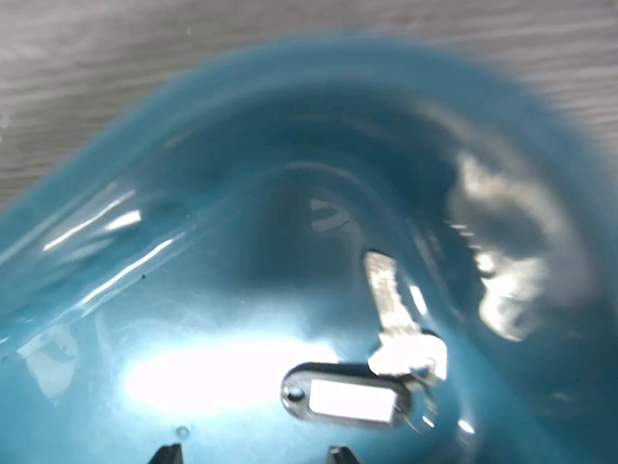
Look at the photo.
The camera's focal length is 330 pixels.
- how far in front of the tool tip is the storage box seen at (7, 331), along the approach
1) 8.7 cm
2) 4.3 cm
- 2
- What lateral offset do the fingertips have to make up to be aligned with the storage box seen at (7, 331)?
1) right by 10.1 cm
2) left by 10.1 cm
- 2
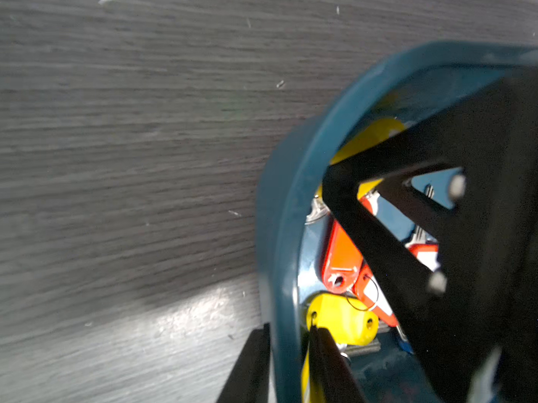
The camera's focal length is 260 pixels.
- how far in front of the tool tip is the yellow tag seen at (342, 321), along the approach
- 2.4 cm
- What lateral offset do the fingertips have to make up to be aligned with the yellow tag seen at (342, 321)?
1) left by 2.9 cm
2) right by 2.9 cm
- 2
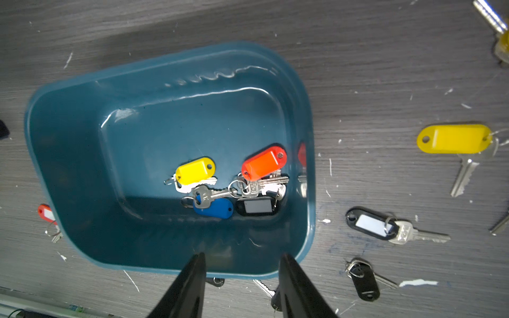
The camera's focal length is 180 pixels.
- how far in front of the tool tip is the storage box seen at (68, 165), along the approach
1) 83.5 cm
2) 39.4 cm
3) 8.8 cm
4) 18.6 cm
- 3
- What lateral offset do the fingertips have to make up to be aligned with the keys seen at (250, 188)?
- right by 0.2 cm
